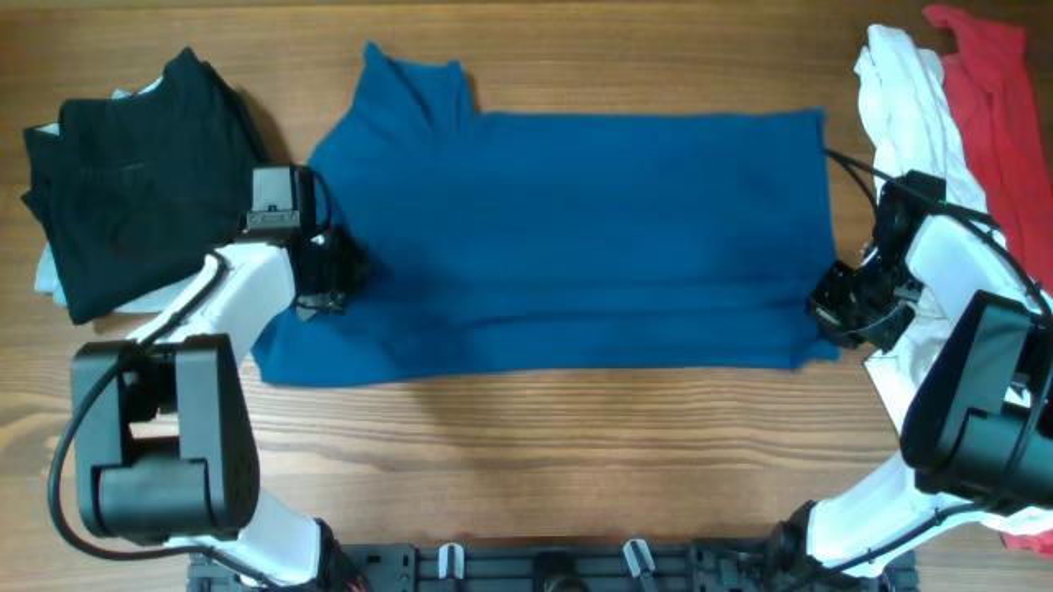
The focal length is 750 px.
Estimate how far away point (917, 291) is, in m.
0.73
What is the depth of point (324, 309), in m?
0.84
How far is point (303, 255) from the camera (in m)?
0.67
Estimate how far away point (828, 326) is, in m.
0.84
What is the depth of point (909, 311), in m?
0.83
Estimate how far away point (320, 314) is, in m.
0.84
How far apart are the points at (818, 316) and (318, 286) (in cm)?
54.5
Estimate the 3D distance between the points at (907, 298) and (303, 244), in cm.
58.5
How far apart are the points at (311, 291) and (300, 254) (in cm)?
10.6
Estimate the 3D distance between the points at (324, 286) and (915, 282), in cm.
59.1
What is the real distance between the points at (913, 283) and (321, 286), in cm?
59.0
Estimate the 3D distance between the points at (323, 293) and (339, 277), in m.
0.03
